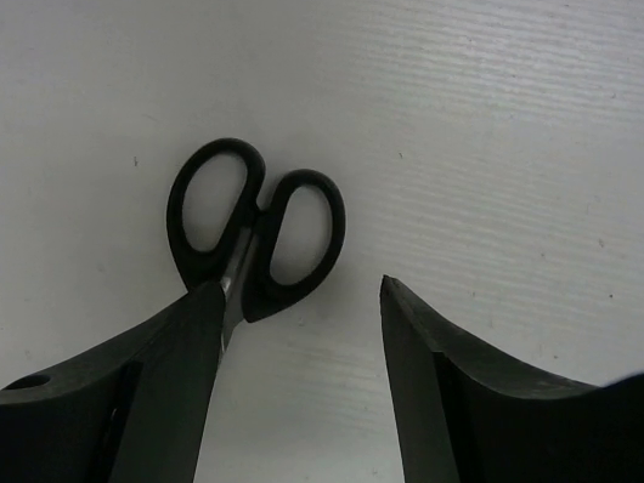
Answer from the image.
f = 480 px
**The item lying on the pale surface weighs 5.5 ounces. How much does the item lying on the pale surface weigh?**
It weighs 5.5 ounces.

**Camera-to-spot at pixel (479, 177) range?**
Around 0.175 m.

**Range to the spot at pixel (608, 128)?**
Around 0.170 m.

**the depth at the black-handled scissors at (249, 231)?**
Around 0.178 m.

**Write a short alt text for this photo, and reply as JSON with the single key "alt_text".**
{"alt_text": "A pair of black-handled scissors lying on a pale surface, with two dark gripper fingers at the bottom of the view."}

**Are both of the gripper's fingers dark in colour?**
Yes, both of the gripper's fingers are dark.

**Where along the depth axis is the spot at pixel (80, 56), counting from the camera?**
Around 0.169 m.

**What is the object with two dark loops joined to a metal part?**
It is a pair of scissors.

